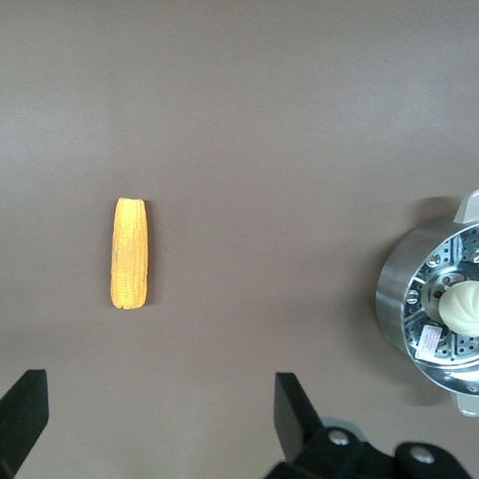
Please report the left/right offset of the corn from the gripper.
2.7 in to the left
Measured only along the gripper's pointing direction, how far away from the fingertips is the corn?
14.1 in
